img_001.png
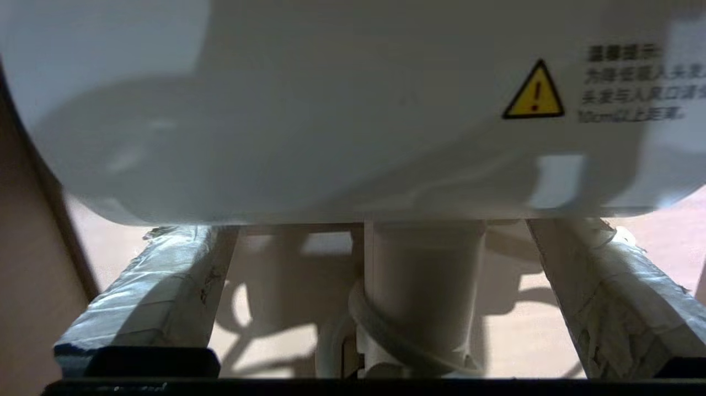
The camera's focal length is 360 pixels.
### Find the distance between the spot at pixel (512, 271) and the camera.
14.0 cm.

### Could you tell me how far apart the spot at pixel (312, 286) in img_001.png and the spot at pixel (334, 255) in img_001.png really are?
approx 1.6 cm

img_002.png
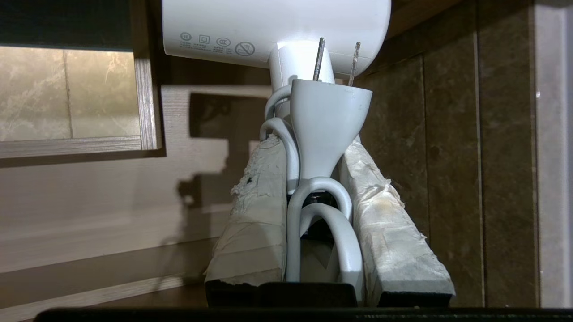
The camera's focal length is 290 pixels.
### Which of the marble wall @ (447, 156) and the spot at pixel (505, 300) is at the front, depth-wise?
That's the spot at pixel (505, 300).

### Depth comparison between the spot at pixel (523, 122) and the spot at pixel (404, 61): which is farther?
Probably the spot at pixel (404, 61).

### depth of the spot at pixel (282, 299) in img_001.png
Roughly 13.6 cm from the viewpoint.

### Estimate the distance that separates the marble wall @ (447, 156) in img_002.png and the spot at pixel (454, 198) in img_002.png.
That's roughly 5.6 cm.

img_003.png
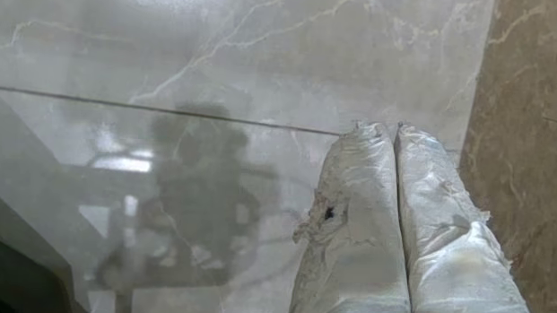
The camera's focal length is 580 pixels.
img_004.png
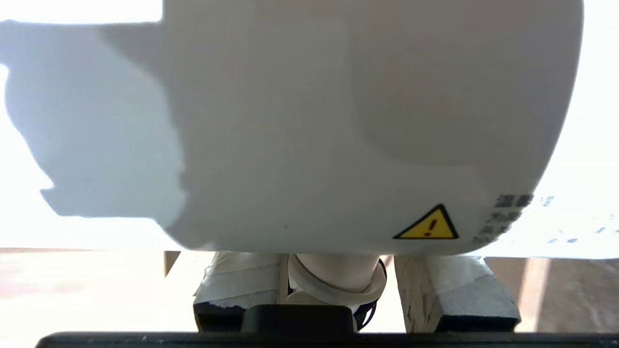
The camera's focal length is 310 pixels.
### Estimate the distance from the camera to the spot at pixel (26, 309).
Approximately 28.9 cm.

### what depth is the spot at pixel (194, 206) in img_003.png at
The camera is 69.2 cm from the spot at pixel (194, 206) in img_003.png.

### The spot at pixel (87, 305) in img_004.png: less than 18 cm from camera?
no

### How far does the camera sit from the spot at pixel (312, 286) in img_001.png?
Roughly 13.6 cm from the viewpoint.

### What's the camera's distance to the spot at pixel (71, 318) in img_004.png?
29.7 cm, roughly.

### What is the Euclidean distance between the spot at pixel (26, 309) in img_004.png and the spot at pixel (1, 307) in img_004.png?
About 1.9 cm apart.

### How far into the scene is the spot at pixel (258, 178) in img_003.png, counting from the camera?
Looks like 69.9 cm.

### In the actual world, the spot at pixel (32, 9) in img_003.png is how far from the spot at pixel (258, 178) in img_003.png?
Straight line: 29.6 cm.

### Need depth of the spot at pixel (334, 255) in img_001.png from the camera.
Approximately 13.2 cm.

